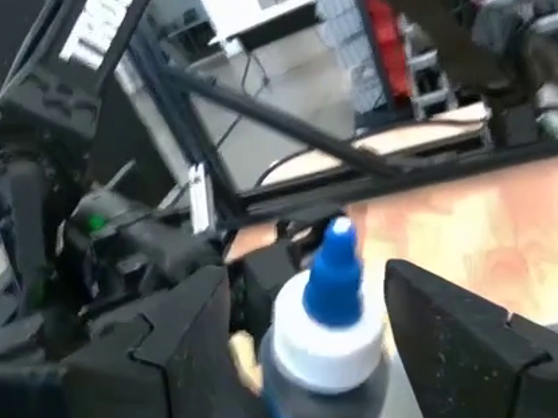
**What distance is pixel (194,340) from the camera at? Report lengths in cm.**
about 7.2 centimetres

**What distance is pixel (59,120) from the camera at? Report lengths in cm.**
about 21.0 centimetres

**What distance is pixel (32,344) from the camera at? Report lengths in cm.**
about 14.6 centimetres

